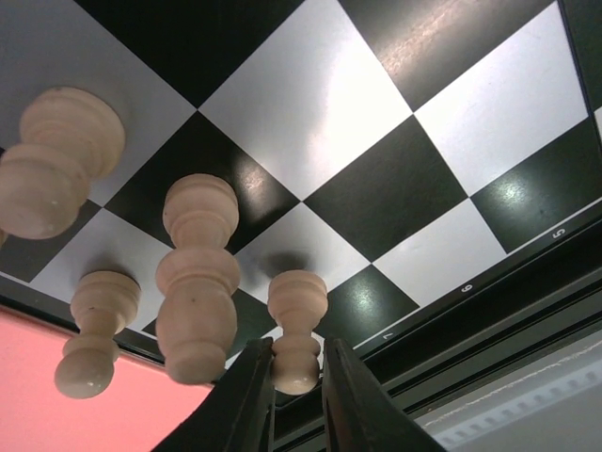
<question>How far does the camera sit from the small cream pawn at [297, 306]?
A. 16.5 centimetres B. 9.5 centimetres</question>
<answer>B.</answer>
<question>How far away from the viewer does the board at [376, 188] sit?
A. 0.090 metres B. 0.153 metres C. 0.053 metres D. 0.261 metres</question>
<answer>A.</answer>
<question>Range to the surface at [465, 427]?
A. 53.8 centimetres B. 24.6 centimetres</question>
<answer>B.</answer>
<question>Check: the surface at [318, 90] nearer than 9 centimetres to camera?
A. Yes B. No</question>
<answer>A.</answer>
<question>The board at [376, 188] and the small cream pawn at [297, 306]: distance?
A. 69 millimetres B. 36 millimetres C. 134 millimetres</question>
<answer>B.</answer>
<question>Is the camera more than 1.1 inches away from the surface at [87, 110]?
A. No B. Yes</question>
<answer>B.</answer>
